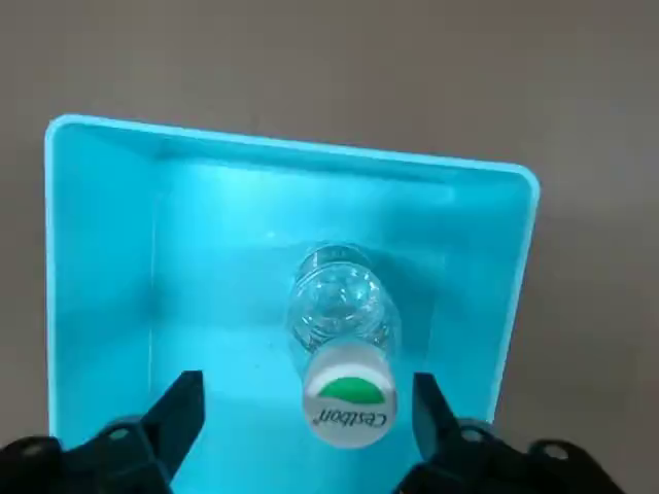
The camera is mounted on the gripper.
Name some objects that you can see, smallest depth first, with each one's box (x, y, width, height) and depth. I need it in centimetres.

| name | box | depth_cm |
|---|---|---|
| clear plastic bottle | [287, 245, 114, 203] | 17.4 |
| blue plastic bin | [45, 115, 495, 379] | 29.9 |

